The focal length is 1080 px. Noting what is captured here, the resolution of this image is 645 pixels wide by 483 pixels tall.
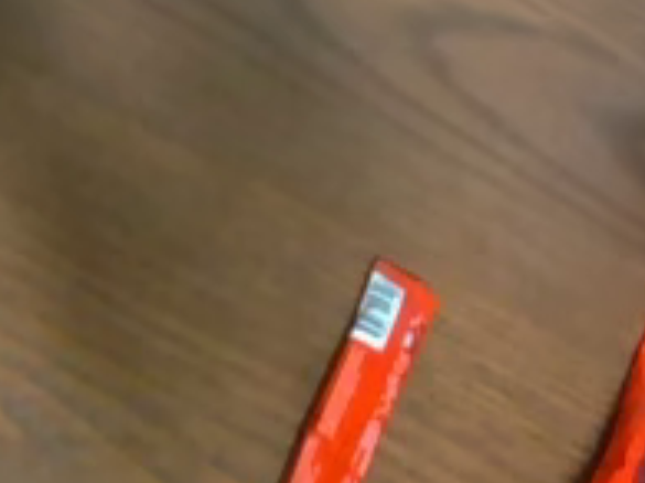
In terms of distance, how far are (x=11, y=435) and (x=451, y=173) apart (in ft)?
0.75

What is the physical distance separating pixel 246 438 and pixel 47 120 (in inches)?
6.12

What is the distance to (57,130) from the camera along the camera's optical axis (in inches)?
17.49

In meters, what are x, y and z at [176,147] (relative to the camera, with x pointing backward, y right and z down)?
(-0.461, -0.064, -0.041)

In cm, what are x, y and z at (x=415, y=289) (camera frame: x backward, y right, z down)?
(-47.4, 3.7, 2.0)

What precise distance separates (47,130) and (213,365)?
120 millimetres

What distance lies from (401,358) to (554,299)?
85mm

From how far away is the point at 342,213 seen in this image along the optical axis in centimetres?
47.9

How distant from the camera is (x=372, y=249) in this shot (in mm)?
478

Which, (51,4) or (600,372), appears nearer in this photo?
(51,4)

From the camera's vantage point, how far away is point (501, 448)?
470mm

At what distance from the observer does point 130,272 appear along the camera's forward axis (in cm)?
43.6

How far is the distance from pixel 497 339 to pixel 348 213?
8.4 centimetres

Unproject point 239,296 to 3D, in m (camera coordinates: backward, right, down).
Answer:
(-0.450, -0.036, 0.023)

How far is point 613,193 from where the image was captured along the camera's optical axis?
20.95 inches

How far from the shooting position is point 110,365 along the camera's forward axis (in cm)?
42.2

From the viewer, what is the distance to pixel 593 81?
1.803 ft

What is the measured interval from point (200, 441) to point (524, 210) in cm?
18.8

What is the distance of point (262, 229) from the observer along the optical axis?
463 mm
